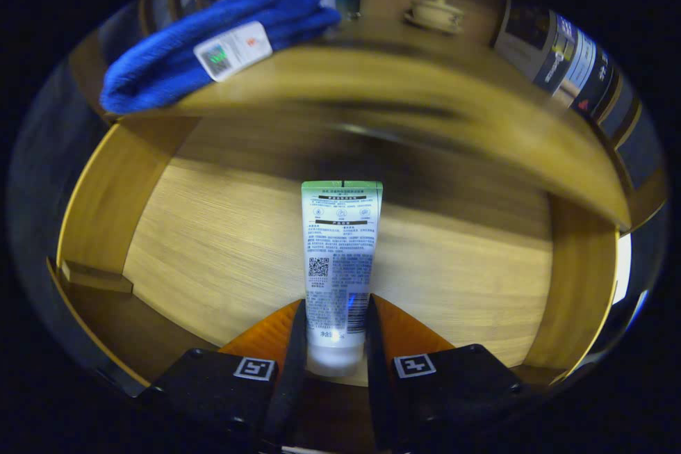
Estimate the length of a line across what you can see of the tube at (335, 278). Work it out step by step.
Real span ≈ 3.3 cm
Endpoints: (306, 278), (370, 278)
Span in pixels = 370 − 306 = 64 px
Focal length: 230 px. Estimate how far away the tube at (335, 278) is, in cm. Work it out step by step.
Distance = focal length × real span ÷ span in pixels = 230 × 3.3 ÷ 64 = 11.9 cm
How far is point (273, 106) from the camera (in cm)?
11.2
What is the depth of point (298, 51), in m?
0.141
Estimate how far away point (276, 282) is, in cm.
16.8
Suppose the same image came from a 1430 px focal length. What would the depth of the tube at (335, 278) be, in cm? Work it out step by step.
Distance = focal length × real span ÷ span in pixels = 1430 × 3.3 ÷ 64 = 73.7 cm
